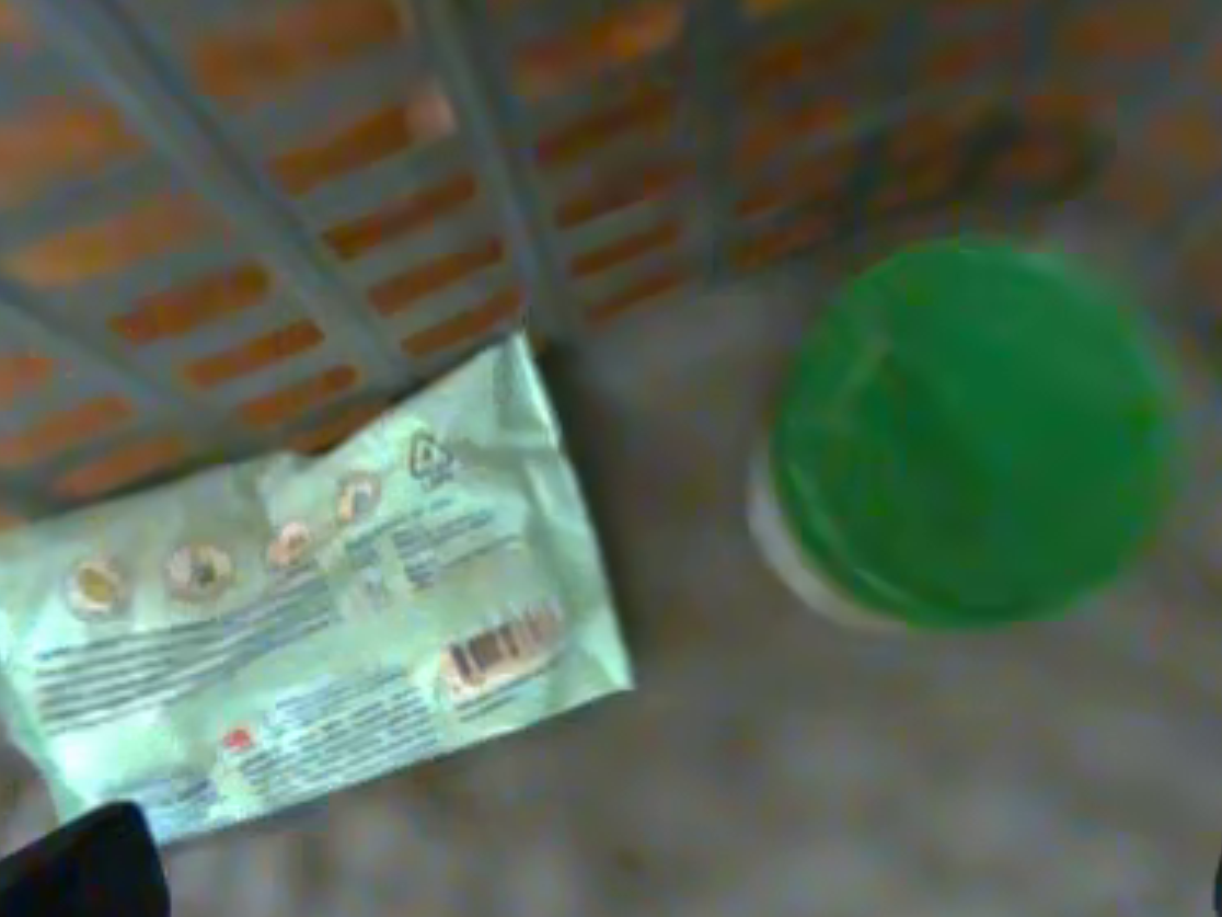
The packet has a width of 7.1 centimetres.
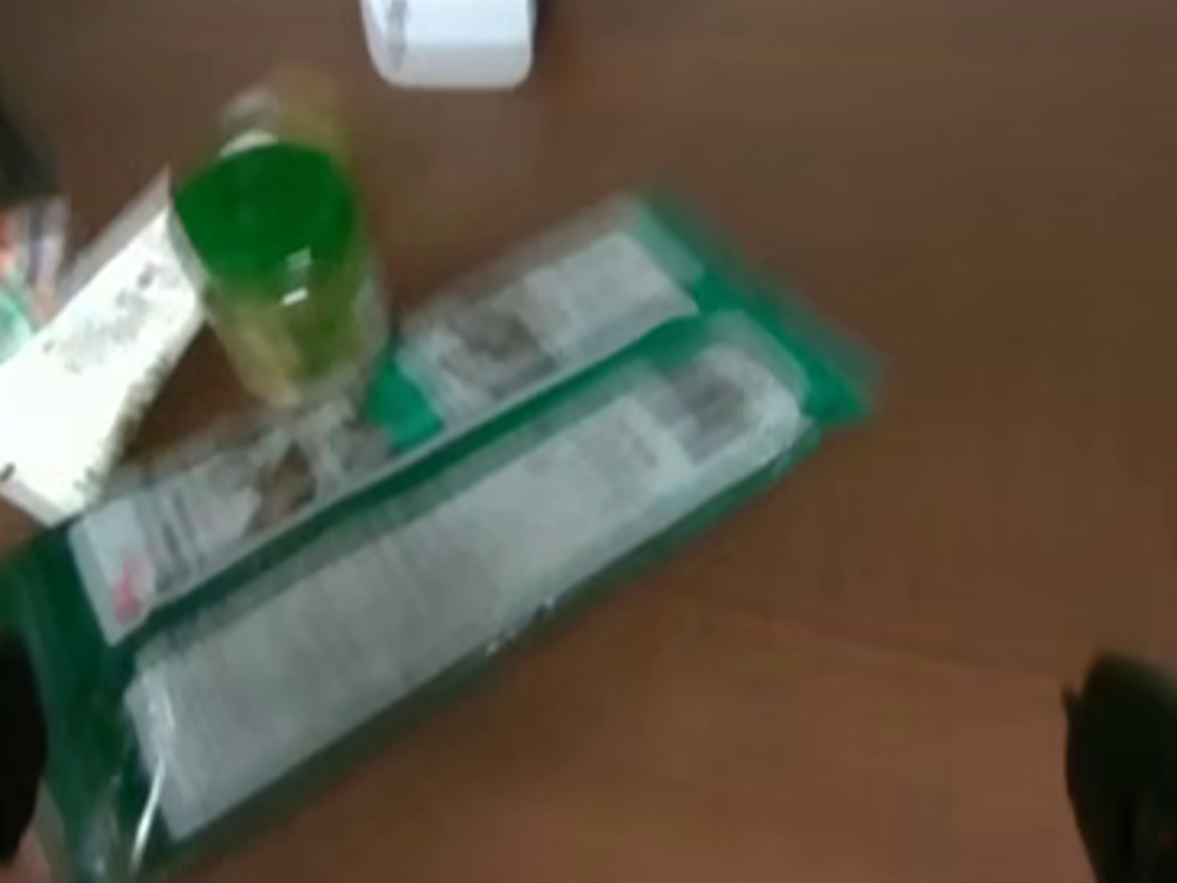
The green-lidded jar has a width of 5.9 centimetres.
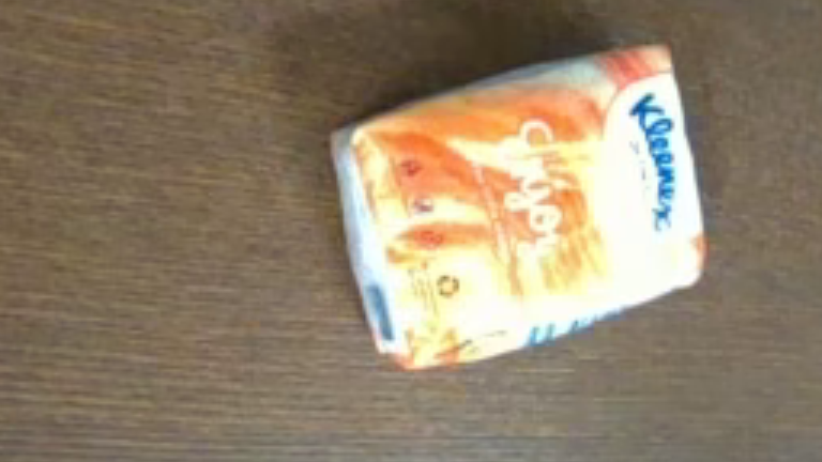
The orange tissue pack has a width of 7.6 centimetres.
